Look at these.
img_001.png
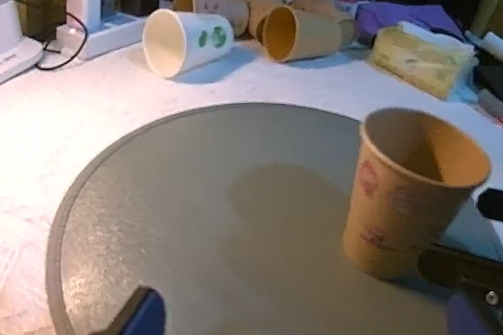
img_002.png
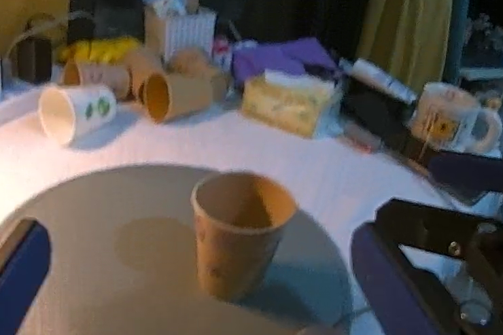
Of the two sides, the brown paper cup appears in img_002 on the left.
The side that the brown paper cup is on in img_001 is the right.
